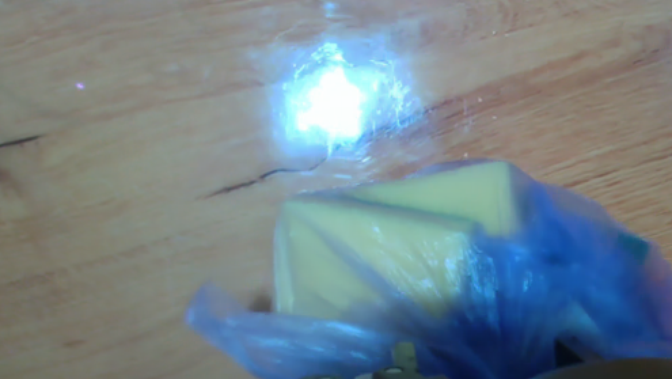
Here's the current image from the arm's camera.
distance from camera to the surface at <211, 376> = 39 cm.
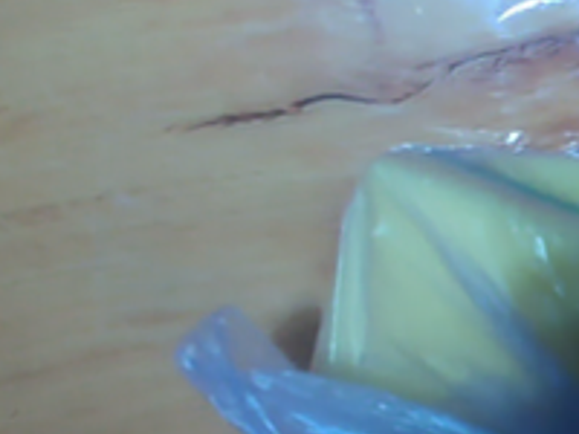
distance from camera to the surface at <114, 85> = 43 cm.
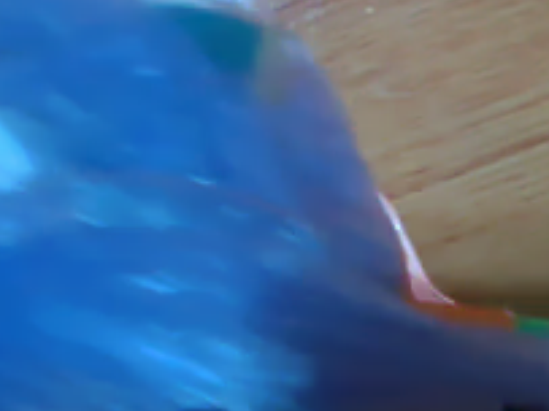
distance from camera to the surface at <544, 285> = 39 cm.
